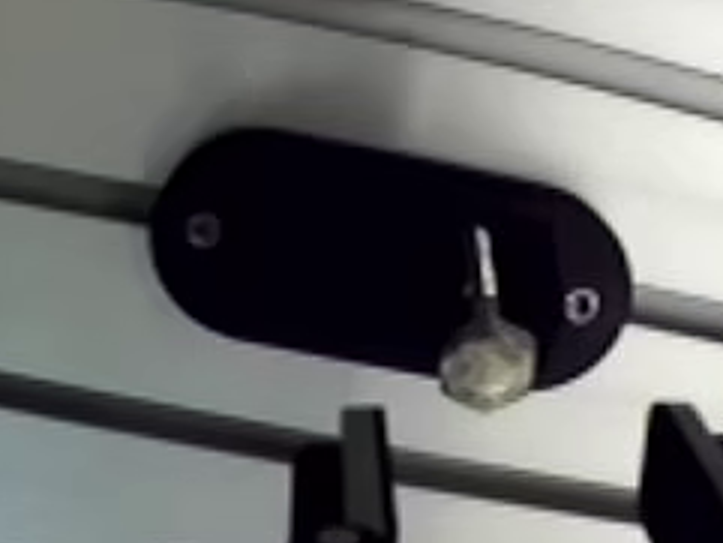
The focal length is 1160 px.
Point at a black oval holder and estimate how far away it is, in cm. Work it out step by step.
Location: (313, 226)
Opposite edges: (150, 214), (628, 306)
Span in pixels = √((628 - 150)² + (306 - 214)²) = 487 px
Real span ≈ 10.4 cm
Depth = focal length × real span / span in pixels = 1160 × 10.4 / 487 = 24.8 cm
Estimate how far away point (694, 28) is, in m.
0.23
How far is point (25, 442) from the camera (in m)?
0.27
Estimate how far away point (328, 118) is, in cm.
24.1
